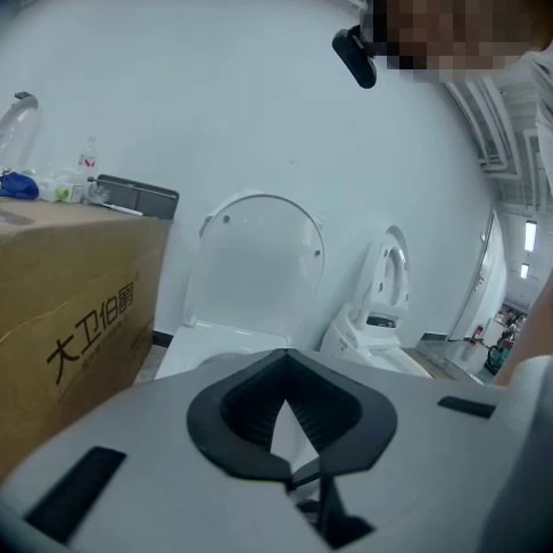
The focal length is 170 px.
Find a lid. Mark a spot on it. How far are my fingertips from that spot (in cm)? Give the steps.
Where the fingertips would meet: pixel (295, 342), depth ≈ 11.0 cm
Lid: pixel (258, 262), depth ≈ 45.5 cm
Ahead = object depth − fingertip depth = 45.5 − 11.0 = 34.5 cm
Right of the fingertips ≈ -7.6 cm
Down from the fingertips ≈ -5.7 cm
Straight-line distance = √(ahead² + right² + down²) = √(34.5² + (-7.6)² + (-5.7)²) = 35.8 cm
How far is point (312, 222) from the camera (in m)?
0.480
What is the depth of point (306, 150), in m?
0.689
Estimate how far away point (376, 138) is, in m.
0.761
